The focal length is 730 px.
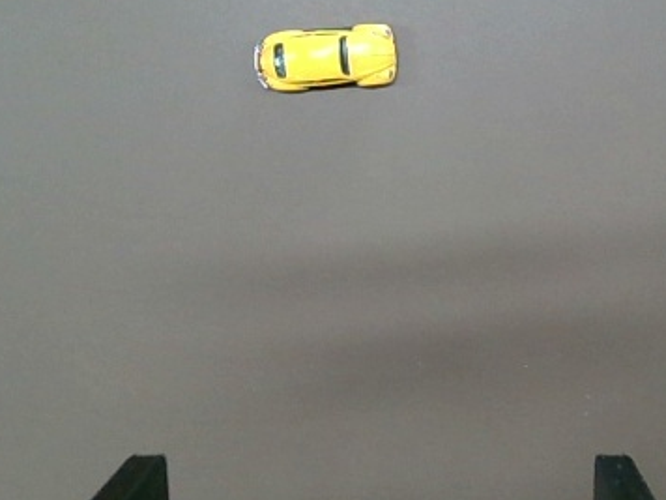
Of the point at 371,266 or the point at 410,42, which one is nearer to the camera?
the point at 410,42

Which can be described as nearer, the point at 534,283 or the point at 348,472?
the point at 534,283

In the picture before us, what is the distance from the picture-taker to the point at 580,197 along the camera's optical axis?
0.574 metres

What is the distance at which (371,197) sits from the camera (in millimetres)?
596

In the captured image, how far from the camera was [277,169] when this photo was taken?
60.1 centimetres

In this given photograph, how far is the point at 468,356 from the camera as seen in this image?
61.9cm

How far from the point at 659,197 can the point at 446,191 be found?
0.176m

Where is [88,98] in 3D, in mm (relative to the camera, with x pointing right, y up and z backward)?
(-195, 123, -605)

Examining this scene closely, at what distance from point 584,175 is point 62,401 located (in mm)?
487

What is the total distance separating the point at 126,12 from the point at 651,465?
584mm

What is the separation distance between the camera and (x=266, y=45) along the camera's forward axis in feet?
1.826

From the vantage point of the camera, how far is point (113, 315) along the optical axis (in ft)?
2.126

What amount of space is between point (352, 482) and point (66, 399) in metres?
0.259

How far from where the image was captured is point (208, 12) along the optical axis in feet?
1.892

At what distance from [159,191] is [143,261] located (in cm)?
6.1

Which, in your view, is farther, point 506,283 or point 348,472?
point 348,472

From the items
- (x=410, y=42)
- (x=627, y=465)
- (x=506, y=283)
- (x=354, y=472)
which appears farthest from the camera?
(x=354, y=472)

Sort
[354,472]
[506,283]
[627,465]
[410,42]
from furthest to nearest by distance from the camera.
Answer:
[354,472] → [506,283] → [410,42] → [627,465]

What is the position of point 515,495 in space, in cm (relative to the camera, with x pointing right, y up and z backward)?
(16.3, -21.8, -64.4)

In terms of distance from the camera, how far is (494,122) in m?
0.568

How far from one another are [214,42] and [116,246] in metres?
0.189

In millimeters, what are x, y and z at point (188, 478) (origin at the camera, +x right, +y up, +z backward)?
(-125, -200, -677)

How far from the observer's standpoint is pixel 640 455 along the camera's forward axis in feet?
2.037
